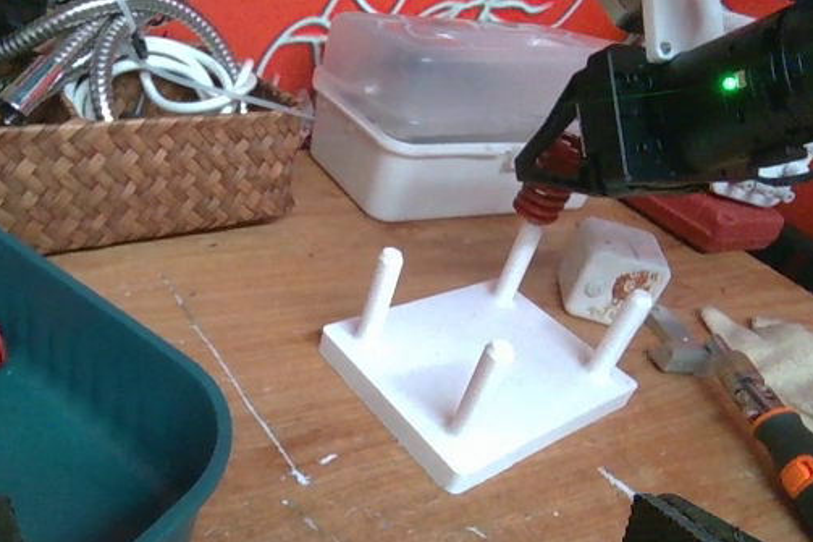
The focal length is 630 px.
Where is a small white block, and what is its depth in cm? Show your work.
Location: (613, 269)
Edges: (562, 259), (664, 289)
Size in the image = sqrt((664 - 562)^2 + (289 - 259)^2) = 106 px
True size ≈ 7.3 cm
Depth = focal length * true size / size in the image = 630 * 7.3 / 106 = 43.4 cm
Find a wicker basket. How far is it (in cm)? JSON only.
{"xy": [80, 160], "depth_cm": 36.3}
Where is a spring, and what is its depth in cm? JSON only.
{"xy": [537, 206], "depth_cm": 38.7}
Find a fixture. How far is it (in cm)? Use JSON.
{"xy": [484, 387], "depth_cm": 29.0}
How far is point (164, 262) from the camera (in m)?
0.416
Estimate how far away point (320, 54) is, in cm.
60.9
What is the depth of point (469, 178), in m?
0.519
